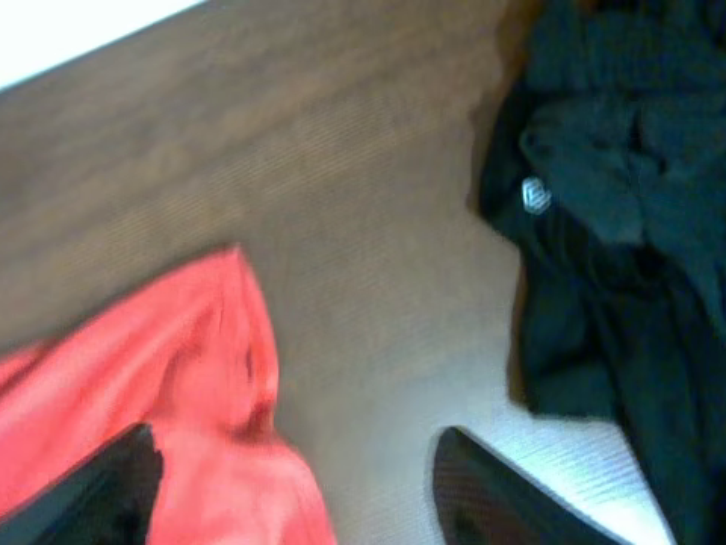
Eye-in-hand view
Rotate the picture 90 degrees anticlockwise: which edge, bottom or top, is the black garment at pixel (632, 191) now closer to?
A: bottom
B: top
B
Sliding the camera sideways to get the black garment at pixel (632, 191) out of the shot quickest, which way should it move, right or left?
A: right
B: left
B
